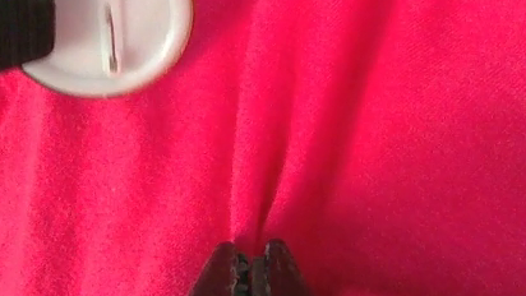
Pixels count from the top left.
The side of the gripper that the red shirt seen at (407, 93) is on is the right.
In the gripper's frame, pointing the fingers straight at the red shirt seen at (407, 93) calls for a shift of 1.2 in to the right and 1.1 in up.
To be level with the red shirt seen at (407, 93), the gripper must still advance 0.6 in.
